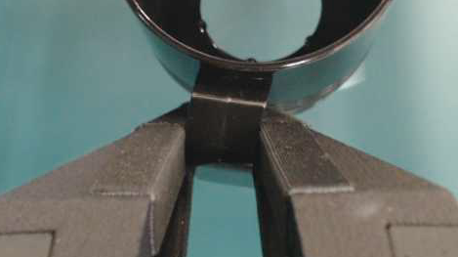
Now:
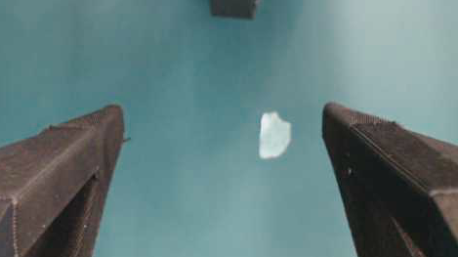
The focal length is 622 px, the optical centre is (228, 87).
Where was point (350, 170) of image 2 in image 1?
on the gripper
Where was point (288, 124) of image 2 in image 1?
out of view
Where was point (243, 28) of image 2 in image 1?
hidden
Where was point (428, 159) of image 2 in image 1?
on the gripper
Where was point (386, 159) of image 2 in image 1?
on the gripper
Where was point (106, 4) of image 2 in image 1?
hidden
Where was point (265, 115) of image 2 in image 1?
out of view
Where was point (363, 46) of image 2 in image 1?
hidden
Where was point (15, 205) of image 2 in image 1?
on the gripper
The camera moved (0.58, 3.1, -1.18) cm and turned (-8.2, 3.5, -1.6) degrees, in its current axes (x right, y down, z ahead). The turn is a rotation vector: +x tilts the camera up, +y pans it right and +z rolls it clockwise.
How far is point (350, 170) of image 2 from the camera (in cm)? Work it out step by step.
In image 1: it moves with the camera, so can't triangulate
Estimated depth ≈ 14.3 cm
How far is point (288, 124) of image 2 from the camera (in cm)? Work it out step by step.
In image 1: out of view, so can't triangulate
Estimated depth ≈ 24.5 cm
